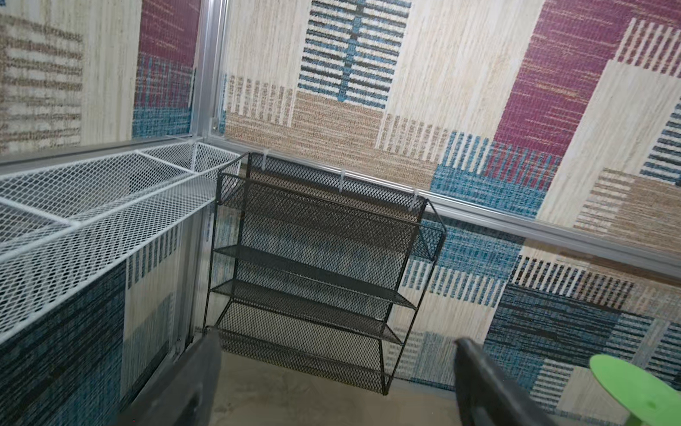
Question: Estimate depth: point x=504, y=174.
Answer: 53.3 centimeters or so.

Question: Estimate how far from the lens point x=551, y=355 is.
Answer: It's about 66.2 centimeters away.

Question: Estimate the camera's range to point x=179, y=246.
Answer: It's 55.8 centimeters away.

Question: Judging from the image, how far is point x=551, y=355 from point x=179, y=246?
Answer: 81.1 centimeters

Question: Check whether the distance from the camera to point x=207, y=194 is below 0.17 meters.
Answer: no

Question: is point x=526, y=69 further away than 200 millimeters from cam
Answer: yes

